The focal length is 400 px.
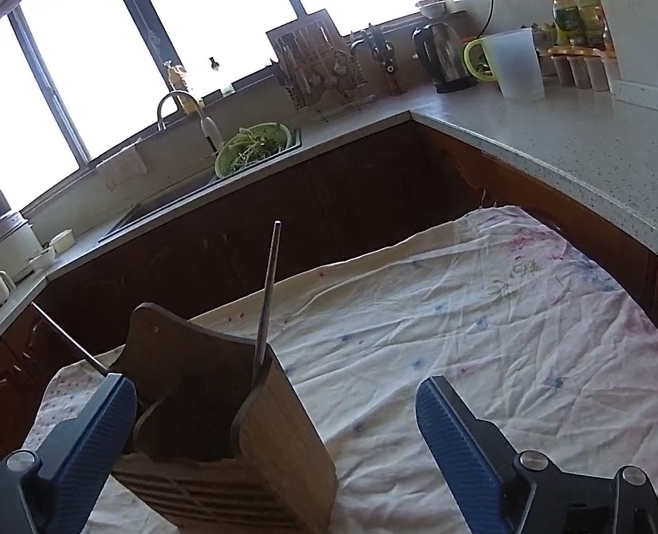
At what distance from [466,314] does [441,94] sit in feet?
3.23

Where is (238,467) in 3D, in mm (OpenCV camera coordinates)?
(-45, 106, 188)

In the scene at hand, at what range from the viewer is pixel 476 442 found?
85mm

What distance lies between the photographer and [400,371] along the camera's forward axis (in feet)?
1.18

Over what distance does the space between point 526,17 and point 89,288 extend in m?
1.83

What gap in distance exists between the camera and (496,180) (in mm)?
701

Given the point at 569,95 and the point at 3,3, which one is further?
the point at 3,3

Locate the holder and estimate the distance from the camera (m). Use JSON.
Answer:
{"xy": [233, 440], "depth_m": 0.178}

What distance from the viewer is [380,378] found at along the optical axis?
0.36 metres

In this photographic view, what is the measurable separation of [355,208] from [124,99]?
1.34m

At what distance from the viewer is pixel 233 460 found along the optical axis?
18.8cm

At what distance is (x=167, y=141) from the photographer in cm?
159.5

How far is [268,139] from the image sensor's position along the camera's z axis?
1375 millimetres

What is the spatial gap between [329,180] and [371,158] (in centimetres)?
14.3

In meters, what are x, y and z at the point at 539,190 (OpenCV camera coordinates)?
(0.322, -0.114, 0.537)

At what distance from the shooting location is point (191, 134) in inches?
62.43

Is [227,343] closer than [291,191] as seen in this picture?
Yes

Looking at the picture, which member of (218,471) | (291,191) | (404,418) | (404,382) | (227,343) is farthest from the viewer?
(291,191)
